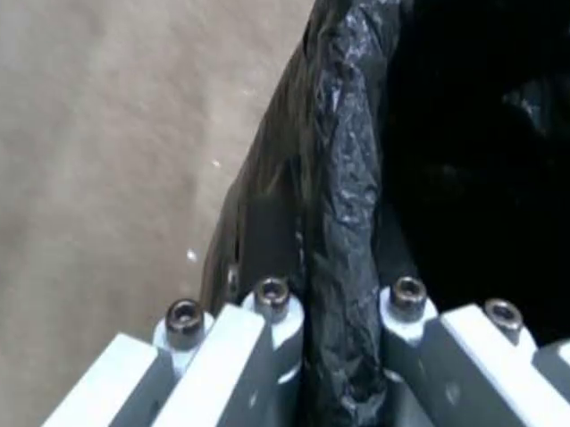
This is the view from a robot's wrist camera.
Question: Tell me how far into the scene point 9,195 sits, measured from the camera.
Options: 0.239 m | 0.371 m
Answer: 0.371 m

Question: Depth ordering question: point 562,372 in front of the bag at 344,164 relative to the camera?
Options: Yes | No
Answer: Yes

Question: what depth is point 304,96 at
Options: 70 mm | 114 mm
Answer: 114 mm

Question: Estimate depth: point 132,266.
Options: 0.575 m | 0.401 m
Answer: 0.401 m

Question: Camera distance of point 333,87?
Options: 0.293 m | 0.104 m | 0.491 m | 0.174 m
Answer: 0.104 m

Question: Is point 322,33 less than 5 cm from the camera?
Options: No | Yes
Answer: No

